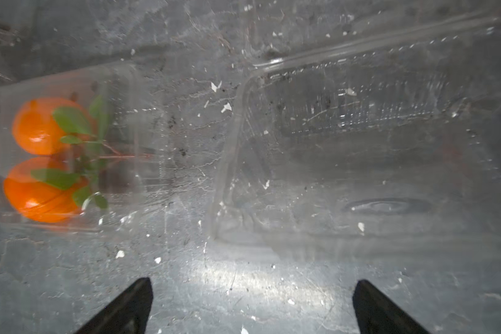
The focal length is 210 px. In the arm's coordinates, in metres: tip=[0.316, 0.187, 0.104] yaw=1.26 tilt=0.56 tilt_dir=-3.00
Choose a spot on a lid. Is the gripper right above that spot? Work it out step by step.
Lid: pixel (312, 18)
Going straight down, the gripper lands at: (284, 236)
Offset right in the picture ≈ 0.025 m
Offset up in the picture ≈ 0.177 m
Picture right, in the arm's axes = (cos(yaw), sin(yaw)) = (cos(1.26), sin(1.26)) = (0.306, 0.952)
Picture up, in the arm's axes = (-sin(yaw), cos(yaw)) = (-0.952, 0.306)
Move = offset right × picture right + offset up × picture up = 0.025 × (0.306, 0.952) + 0.177 × (-0.952, 0.306) = (-0.161, 0.078) m
Goal = tip + move = (0.316, 0.187) + (-0.161, 0.078) = (0.155, 0.265) m
Distance to move = √((-0.161)² + 0.078²) = 0.179 m
Lined up (within 0.02 m)? 0.179 ≥ 0.02, so no
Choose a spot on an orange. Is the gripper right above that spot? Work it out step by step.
Orange: pixel (44, 203)
Going straight down, the gripper lands at: (284, 236)
Offset right in the picture ≈ -0.196 m
Offset up in the picture ≈ 0.026 m
Picture right, in the arm's axes = (cos(yaw), sin(yaw)) = (cos(1.26), sin(1.26)) = (0.306, 0.952)
Picture up, in the arm's axes = (-sin(yaw), cos(yaw)) = (-0.952, 0.306)
Move = offset right × picture right + offset up × picture up = -0.196 × (0.306, 0.952) + 0.026 × (-0.952, 0.306) = (-0.085, -0.179) m
Goal = tip + move = (0.316, 0.187) + (-0.085, -0.179) = (0.231, 0.008) m
Distance to move = √((-0.085)² + (-0.179)²) = 0.198 m
Lined up (within 0.02 m)? 0.198 ≥ 0.02, so no
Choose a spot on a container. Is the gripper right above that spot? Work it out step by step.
Container: pixel (392, 149)
Going straight down, the gripper lands at: (284, 236)
Offset right in the picture ≈ 0.086 m
Offset up in the picture ≈ 0.071 m
Picture right, in the arm's axes = (cos(yaw), sin(yaw)) = (cos(1.26), sin(1.26)) = (0.306, 0.952)
Picture up, in the arm's axes = (-sin(yaw), cos(yaw)) = (-0.952, 0.306)
Move = offset right × picture right + offset up × picture up = 0.086 × (0.306, 0.952) + 0.071 × (-0.952, 0.306) = (-0.041, 0.104) m
Goal = tip + move = (0.316, 0.187) + (-0.041, 0.104) = (0.275, 0.291) m
Distance to move = √((-0.041)² + 0.104²) = 0.112 m
Lined up (within 0.02 m)? 0.112 ≥ 0.02, so no
